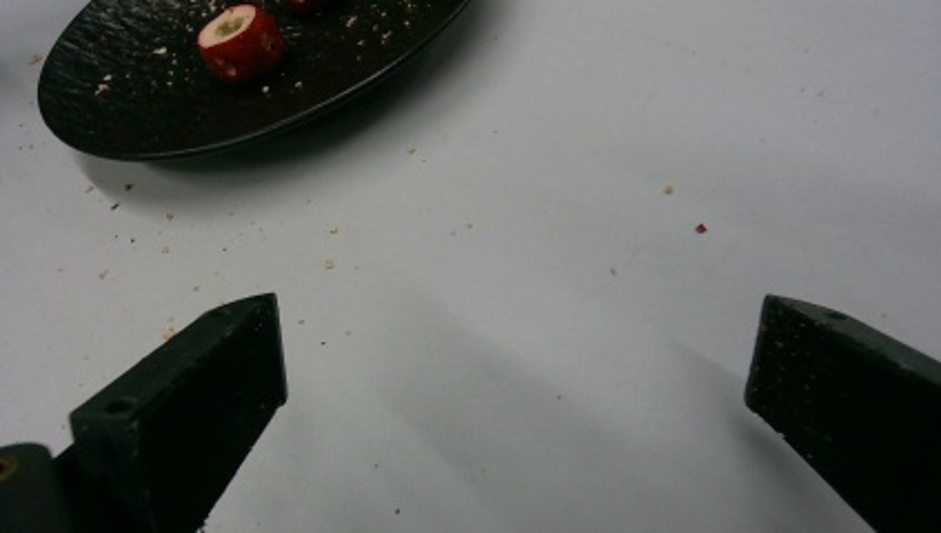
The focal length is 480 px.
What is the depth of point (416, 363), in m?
0.126
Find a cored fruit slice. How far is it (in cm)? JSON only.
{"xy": [240, 38], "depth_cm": 18.0}
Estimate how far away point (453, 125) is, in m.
0.171
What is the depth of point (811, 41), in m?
0.156
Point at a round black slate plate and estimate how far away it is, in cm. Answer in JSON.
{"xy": [136, 105], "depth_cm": 19.7}
